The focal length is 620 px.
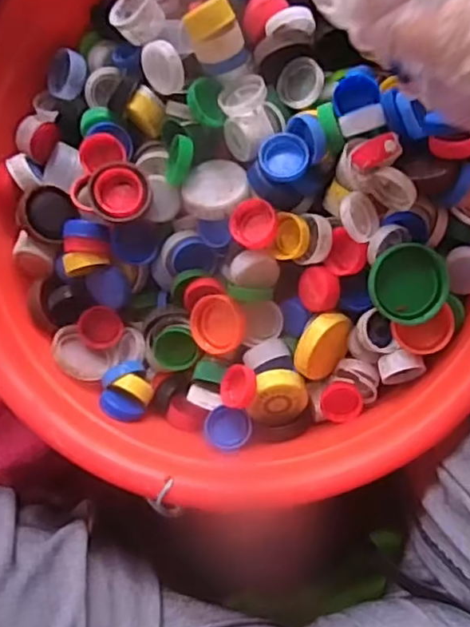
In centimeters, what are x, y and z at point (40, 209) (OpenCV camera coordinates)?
(-12.8, -6.9, 44.5)

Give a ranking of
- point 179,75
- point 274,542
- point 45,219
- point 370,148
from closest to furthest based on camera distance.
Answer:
point 370,148, point 179,75, point 45,219, point 274,542

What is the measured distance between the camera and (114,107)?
43.6 centimetres

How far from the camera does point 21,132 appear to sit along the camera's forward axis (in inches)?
18.09

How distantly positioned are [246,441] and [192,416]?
0.165 ft

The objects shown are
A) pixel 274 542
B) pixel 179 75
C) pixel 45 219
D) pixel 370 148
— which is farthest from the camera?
pixel 274 542

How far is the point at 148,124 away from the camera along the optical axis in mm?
433

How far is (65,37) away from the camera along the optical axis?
1.481 feet

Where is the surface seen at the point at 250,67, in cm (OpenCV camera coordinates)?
(1.2, -15.7, 40.6)

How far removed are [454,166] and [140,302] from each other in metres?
0.237

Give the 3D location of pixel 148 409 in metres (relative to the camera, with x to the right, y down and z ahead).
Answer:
(-0.060, 0.069, 0.451)

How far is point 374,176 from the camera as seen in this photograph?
368 mm

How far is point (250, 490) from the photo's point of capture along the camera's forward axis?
0.384 m

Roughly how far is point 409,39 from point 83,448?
29.8 cm

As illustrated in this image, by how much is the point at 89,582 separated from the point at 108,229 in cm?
22.7

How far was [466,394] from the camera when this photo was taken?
35.4cm

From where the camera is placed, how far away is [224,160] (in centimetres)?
43.4

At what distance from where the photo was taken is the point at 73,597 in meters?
0.363

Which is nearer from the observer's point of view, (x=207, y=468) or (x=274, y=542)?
(x=207, y=468)

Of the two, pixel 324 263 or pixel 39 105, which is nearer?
pixel 324 263

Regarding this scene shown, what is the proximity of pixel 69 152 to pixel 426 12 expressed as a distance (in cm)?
26.7

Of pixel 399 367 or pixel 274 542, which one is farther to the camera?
pixel 274 542

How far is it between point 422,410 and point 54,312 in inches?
10.39
